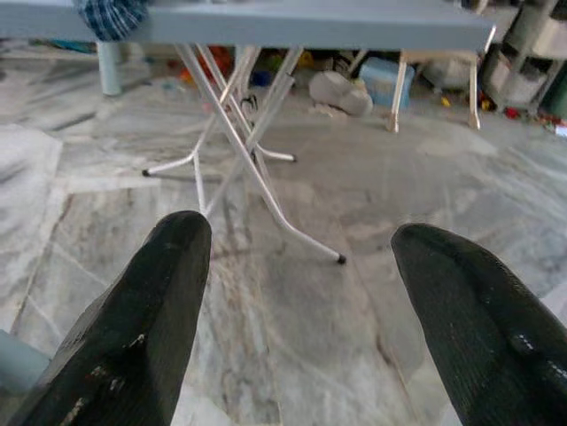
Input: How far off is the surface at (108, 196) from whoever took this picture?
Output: 127.9 cm
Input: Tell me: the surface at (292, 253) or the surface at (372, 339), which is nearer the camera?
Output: the surface at (372, 339)
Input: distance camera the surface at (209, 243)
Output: 10.6 cm
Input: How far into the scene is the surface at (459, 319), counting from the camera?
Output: 7.2 cm
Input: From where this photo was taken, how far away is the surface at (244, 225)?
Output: 123.8 cm
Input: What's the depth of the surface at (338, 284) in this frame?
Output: 110.0 cm
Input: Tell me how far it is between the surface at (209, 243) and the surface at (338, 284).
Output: 103.0 cm
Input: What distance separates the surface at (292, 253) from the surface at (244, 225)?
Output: 19.8 cm
